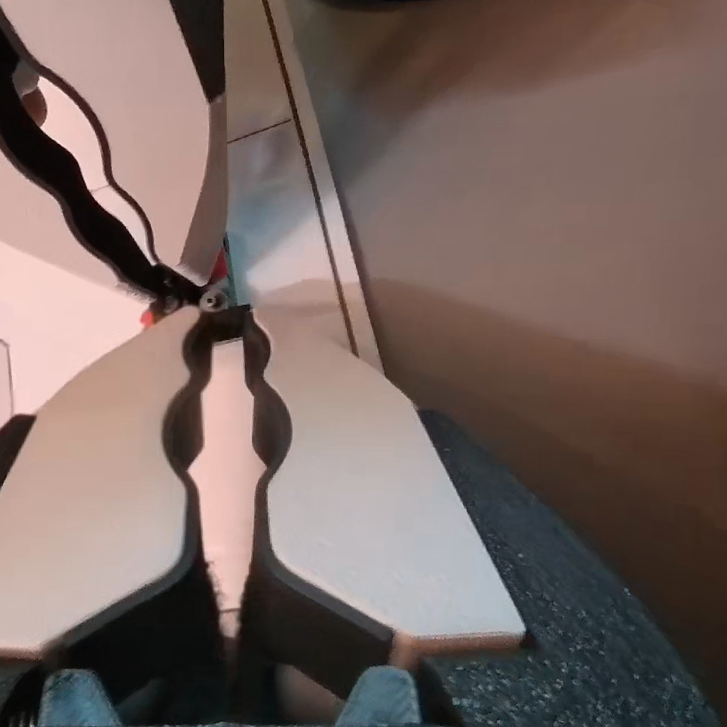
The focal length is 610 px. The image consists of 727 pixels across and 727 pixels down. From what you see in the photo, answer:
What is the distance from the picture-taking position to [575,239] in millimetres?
158

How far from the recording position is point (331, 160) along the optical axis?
0.167 metres

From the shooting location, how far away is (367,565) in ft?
0.241

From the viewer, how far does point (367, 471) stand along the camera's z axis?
0.284ft

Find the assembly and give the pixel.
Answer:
[210,297]
